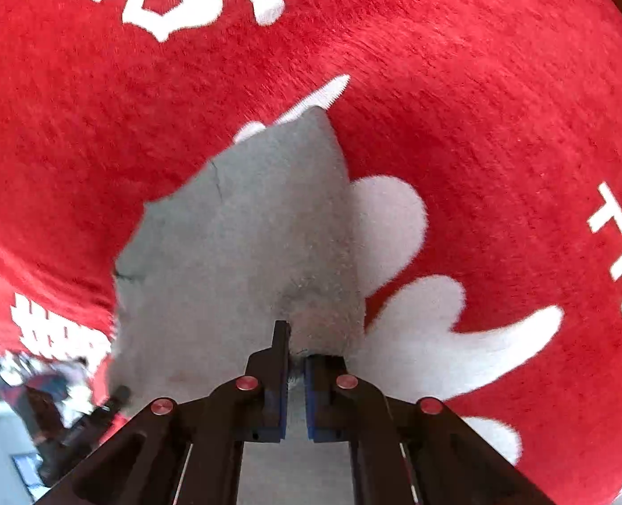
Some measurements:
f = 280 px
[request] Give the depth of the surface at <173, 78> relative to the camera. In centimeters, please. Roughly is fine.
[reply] It's about 17 centimeters away.
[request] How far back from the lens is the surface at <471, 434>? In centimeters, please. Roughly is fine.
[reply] About 5 centimeters from the camera.
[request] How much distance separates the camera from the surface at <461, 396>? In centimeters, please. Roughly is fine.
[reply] Roughly 10 centimeters from the viewpoint.
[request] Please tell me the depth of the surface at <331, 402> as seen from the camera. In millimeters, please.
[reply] Somewhere near 76 millimeters.
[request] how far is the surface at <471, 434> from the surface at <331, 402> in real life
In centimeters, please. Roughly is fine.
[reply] Close to 4 centimeters.
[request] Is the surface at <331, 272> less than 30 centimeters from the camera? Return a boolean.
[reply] true
